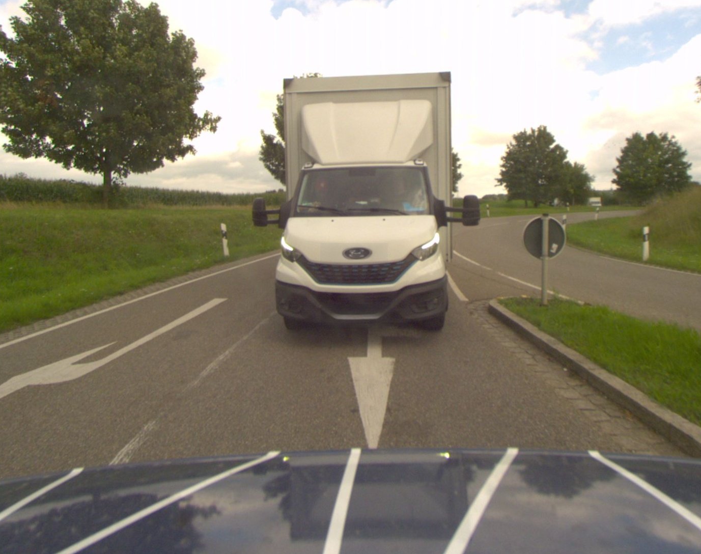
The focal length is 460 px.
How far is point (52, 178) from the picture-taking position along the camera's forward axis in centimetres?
3142

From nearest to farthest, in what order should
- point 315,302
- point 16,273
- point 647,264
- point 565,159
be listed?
point 315,302
point 16,273
point 647,264
point 565,159

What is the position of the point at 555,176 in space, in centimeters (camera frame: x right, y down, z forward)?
(2567, -1257, 5628)

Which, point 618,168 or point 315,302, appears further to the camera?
point 618,168

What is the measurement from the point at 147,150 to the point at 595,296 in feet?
62.7

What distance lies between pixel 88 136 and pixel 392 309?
2122 cm

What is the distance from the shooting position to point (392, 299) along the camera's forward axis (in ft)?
17.6

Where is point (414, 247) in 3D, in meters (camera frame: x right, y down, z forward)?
(0.77, -0.37, 5.47)

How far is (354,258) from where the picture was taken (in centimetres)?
493

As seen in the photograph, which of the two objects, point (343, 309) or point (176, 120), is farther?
point (176, 120)

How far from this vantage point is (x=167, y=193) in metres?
39.0

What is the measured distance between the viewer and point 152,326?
6.85m

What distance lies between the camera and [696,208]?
20.9m

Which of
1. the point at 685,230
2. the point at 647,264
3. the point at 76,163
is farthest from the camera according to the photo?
the point at 76,163

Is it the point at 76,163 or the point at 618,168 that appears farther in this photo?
the point at 618,168

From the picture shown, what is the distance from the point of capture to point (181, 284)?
33.7ft

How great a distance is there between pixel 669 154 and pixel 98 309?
77460mm

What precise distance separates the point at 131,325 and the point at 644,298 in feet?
29.1

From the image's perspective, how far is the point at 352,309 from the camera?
5299 mm

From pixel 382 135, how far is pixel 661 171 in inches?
2795

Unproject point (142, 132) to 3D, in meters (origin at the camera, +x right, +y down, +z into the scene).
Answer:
(-9.04, -6.33, 19.74)

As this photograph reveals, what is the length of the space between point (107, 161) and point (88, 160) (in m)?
0.97

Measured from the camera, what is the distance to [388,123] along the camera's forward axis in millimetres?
6992
